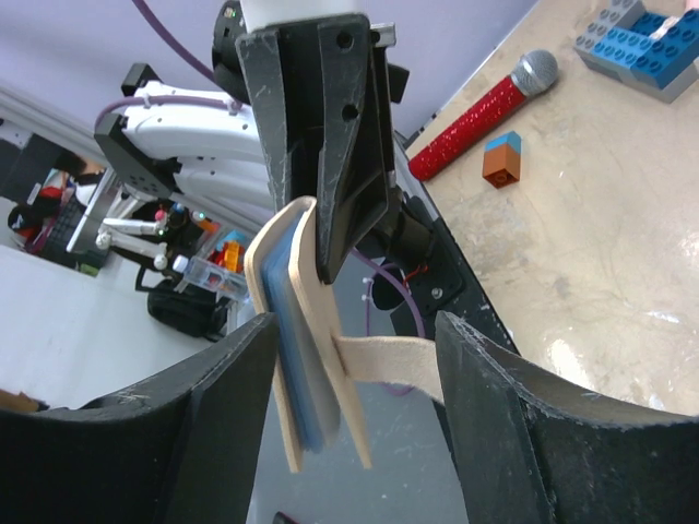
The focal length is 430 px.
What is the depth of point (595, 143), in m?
0.447
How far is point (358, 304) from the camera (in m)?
0.651
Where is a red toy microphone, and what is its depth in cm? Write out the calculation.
Pixel: (535, 73)
Edge pixels: (419, 179), (553, 56)
Span in pixels = sqrt((553 - 419)**2 + (179 - 56)**2) = 182 px
True span ~ 22.8 cm
Depth = focal length * true span / span in pixels = 430 * 22.8 / 182 = 53.9 cm
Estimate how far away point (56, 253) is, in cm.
268.8
